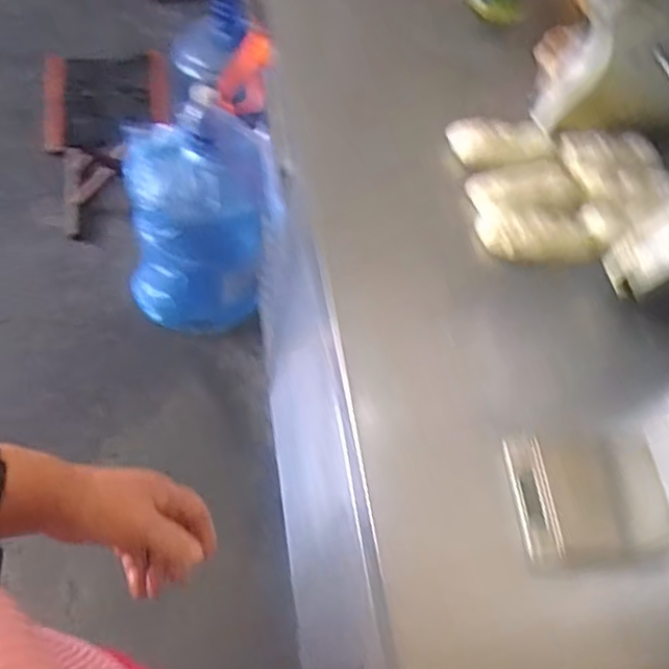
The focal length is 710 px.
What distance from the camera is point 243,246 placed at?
1.401 m

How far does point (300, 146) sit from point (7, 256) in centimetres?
73.9

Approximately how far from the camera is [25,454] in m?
0.445

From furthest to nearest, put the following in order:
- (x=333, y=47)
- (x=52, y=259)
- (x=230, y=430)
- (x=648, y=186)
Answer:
(x=52, y=259), (x=230, y=430), (x=333, y=47), (x=648, y=186)

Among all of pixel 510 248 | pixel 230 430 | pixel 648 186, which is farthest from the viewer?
pixel 230 430

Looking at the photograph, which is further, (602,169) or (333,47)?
(333,47)

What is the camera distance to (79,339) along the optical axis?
1.500 m

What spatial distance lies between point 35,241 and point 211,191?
1.871 ft

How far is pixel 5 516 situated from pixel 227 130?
3.164 ft

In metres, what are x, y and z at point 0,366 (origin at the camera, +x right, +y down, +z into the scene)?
(-0.725, 0.068, 1.476)

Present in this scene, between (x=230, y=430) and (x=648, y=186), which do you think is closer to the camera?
(x=648, y=186)

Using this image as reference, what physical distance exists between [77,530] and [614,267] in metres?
0.558

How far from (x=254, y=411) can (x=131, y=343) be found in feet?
1.046

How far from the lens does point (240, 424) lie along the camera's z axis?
1.404 meters

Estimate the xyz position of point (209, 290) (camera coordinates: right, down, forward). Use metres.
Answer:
(-0.265, -0.093, 1.477)

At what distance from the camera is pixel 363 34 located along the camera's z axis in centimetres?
120.9

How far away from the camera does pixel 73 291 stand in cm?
156.7

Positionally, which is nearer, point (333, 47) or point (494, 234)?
point (494, 234)

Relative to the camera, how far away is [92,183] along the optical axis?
1.600 meters

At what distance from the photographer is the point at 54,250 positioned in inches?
63.05

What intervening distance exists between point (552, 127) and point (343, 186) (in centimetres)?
59.1

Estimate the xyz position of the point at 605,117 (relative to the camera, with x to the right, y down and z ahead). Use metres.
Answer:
(0.298, -0.240, 0.828)

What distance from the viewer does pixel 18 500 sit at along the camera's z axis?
43.7 centimetres
